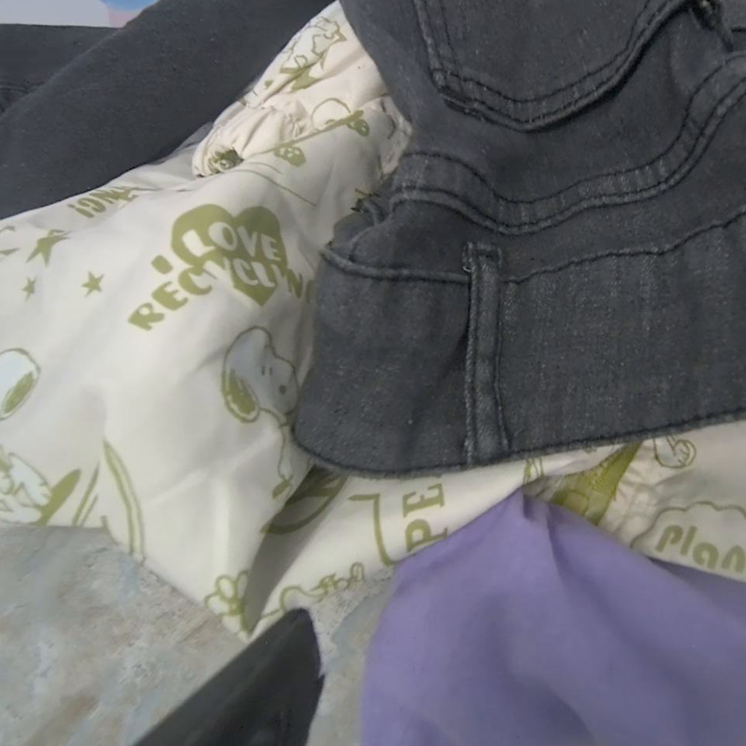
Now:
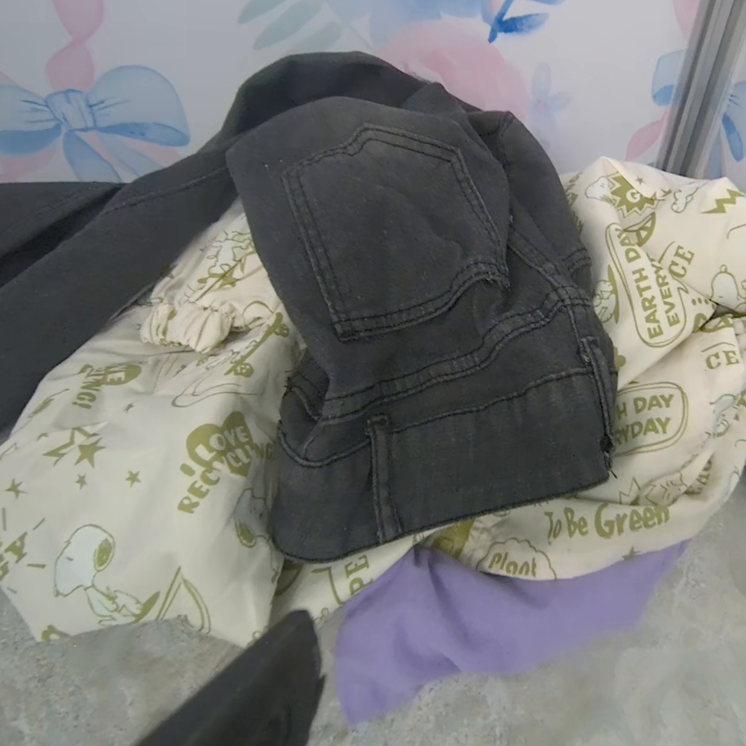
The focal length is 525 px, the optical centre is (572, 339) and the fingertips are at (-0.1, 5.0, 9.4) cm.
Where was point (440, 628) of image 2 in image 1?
[567, 643]
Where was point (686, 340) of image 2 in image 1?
out of view
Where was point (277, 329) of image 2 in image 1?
[353, 123]
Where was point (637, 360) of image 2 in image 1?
out of view
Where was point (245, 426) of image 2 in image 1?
[278, 239]
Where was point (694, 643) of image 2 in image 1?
out of view
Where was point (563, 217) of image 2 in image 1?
out of view
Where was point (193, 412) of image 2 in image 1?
[198, 193]
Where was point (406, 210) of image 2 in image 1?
out of view
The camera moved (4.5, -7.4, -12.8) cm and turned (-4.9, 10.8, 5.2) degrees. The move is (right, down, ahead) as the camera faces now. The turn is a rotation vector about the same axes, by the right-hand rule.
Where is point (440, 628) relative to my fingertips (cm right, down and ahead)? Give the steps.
In image 1: (567, 643)
Lens distortion: small
With the camera's turn undone = (567, 643) rotated by (4.9, -10.8, -5.2) degrees = (494, 593)
Parallax in x = 494 - 440 = 54 px
Pixels from centre = 494 - 572 = -78 px
Depth = (focal length · move right - pixels from centre · move ahead) / parallax = (525 · 4.5 - (-78) · (-12.8)) / 54 = (2362.5 - 998.4) / 54 = 1364.1 / 54 = 25.3 cm
Right of the camera ≈ -6.3 cm
Down from the camera ≈ 13.1 cm
Offset = (right, down, depth) - fingertips = (-6.3, 13.1, 25.3) - (-0.1, 5.0, 9.4) = (-6.2, 8.1, 15.9) cm
Between the fingers? no
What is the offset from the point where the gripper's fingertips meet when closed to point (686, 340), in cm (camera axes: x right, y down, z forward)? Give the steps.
In image 1: out of view, so can't triangulate
Depth ≈ 31.3 cm
Right of the camera = (x - centre x) · depth / focal length = (686 - 572) · 31.3 / 525 = 6.8 cm
Down from the camera = (y - centre y) · depth / focal length = (340 - 339) · 31.3 / 525 = 0.1 cm
Offset = (right, down, depth) - fingertips = (6.8, 0.1, 31.3) - (-0.1, 5.0, 9.4) = (6.9, -4.9, 21.9) cm
Between the fingers? no
